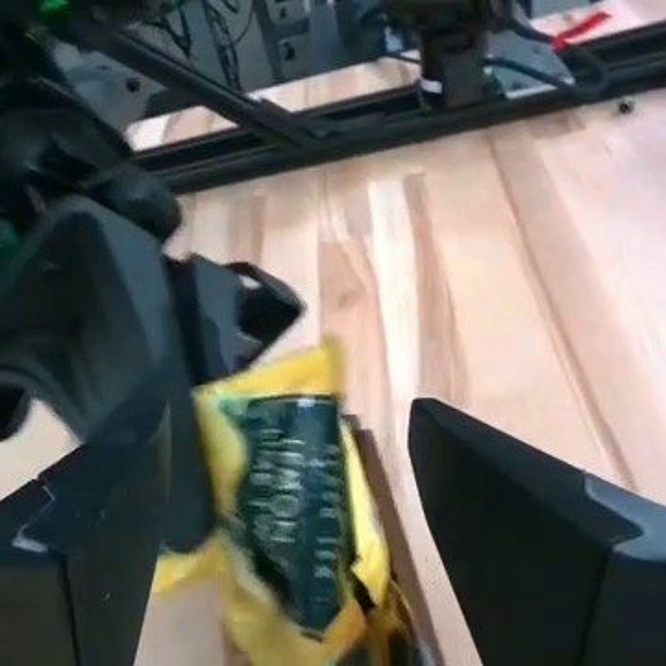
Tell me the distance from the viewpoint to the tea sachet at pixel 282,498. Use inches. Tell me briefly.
Its depth is about 5 in.
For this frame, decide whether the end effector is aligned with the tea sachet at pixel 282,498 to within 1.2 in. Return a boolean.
true
